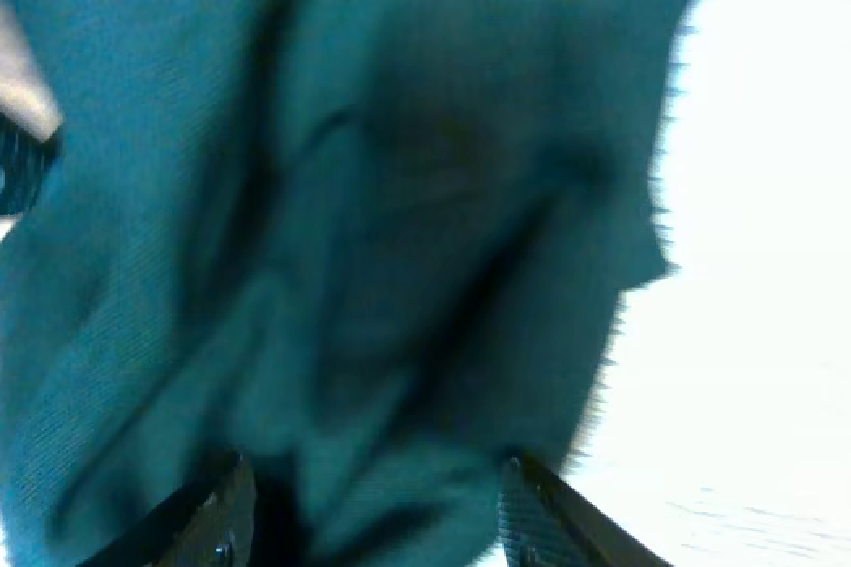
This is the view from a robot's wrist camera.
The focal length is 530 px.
**Tell me whether the jaws would still fall short of the dark fabric seen at (331, 245) once pushed 110 mm along their axis.**
No.

**left or right for the dark fabric seen at (331, 245)**
That's left.

